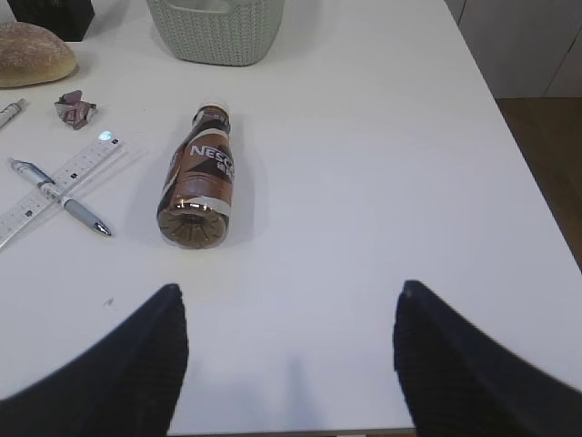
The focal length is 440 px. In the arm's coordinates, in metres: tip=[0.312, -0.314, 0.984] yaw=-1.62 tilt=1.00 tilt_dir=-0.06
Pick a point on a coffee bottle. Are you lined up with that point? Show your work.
Coffee bottle: pixel (198, 177)
Where the gripper would land, going straight down: (280, 411)
Offset right in the image ≈ -0.065 m
Offset up in the image ≈ 0.166 m
Image right, in the arm's axes = (cos(yaw), sin(yaw)) = (cos(-1.62), sin(-1.62)) = (-0.049, -0.999)
Image up, in the arm's axes = (-sin(yaw), cos(yaw)) = (0.999, -0.049)
Move = offset right × image right + offset up × image up = -0.065 × (-0.049, -0.999) + 0.166 × (0.999, -0.049) = (0.169, 0.057) m
Goal = tip + move = (0.312, -0.314) + (0.169, 0.057) = (0.481, -0.257) m
Distance to move = √(0.169² + 0.057²) = 0.178 m
Lined up (within 0.02 m)? 0.178 ≥ 0.02, so no
